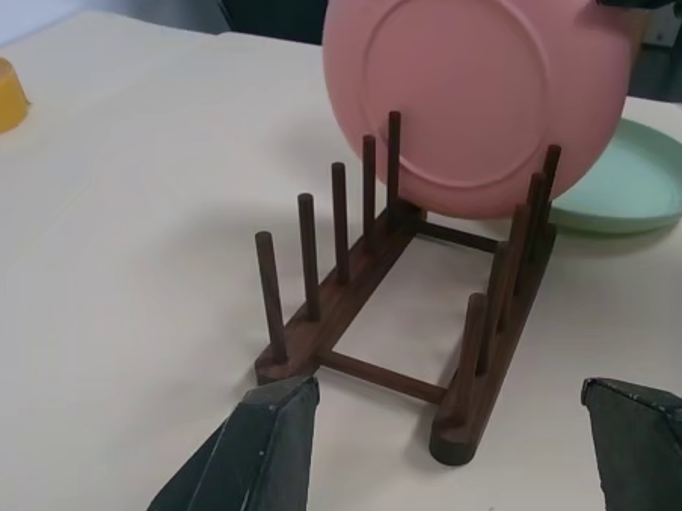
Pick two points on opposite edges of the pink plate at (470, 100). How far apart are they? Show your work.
Actual span ≈ 15.7 cm
Opposite edges: (331, 100), (623, 100)
Span in the image = 623 - 331 = 292 px
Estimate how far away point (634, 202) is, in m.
0.452
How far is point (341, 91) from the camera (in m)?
0.328
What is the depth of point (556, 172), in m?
0.318
